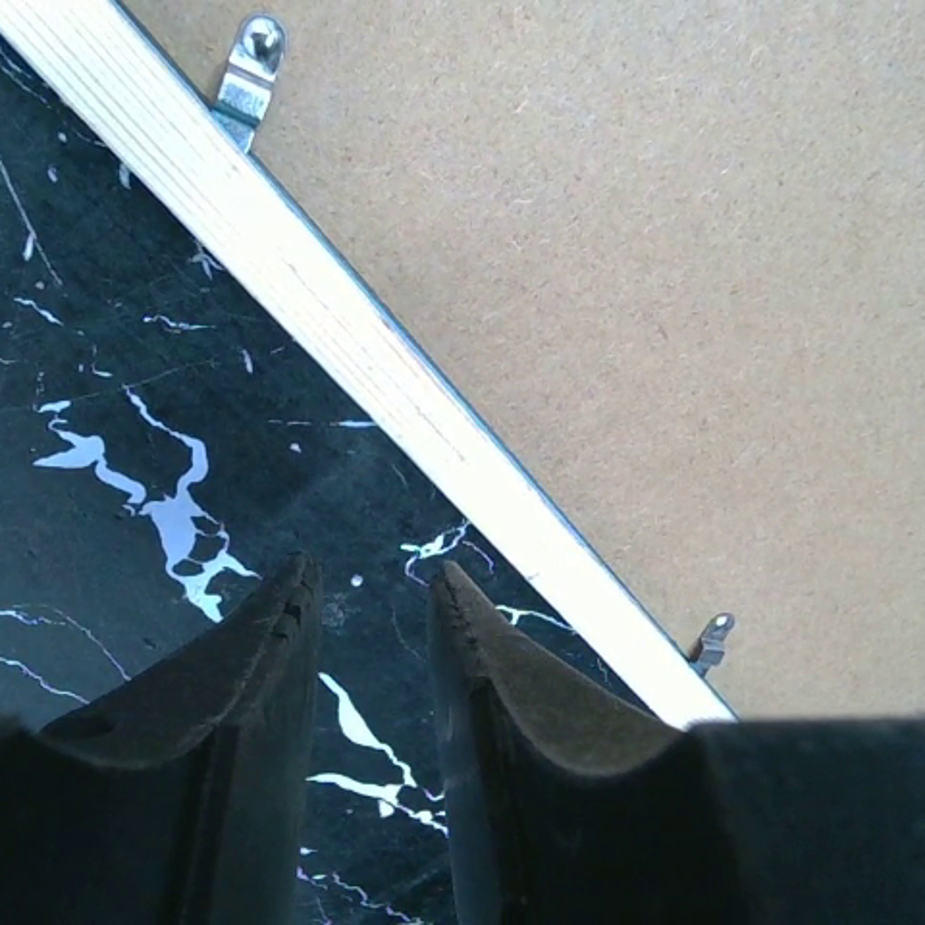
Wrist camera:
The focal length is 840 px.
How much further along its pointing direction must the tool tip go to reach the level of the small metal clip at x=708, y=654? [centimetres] Roughly 2.2 cm.
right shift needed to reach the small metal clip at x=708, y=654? Yes
